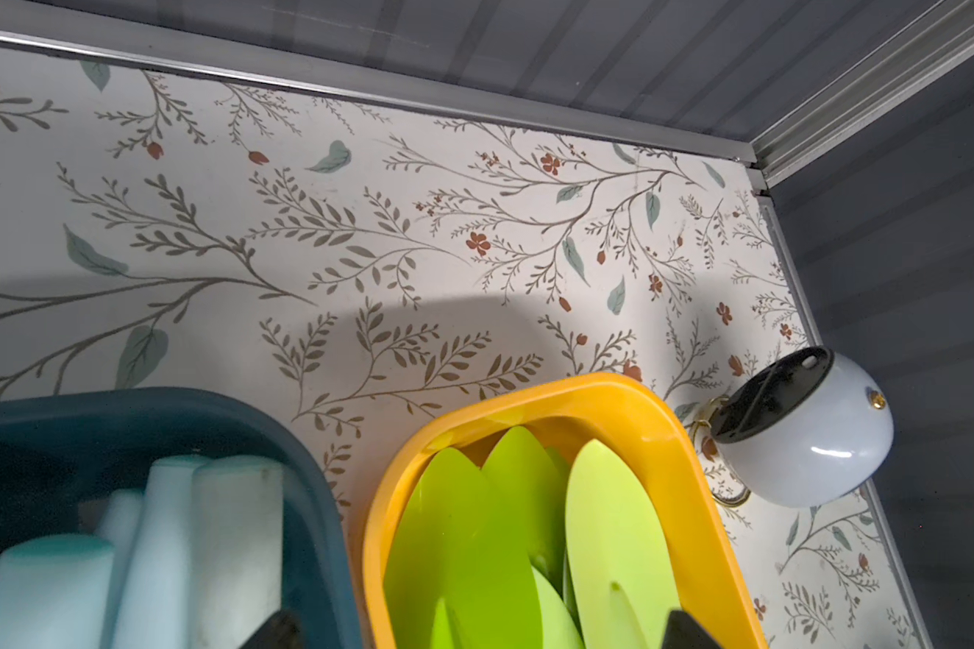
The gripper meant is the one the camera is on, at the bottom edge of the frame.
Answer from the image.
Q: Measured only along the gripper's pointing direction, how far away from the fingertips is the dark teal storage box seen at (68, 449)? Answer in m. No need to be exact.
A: 0.06 m more.
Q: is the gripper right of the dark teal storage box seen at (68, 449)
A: Yes.
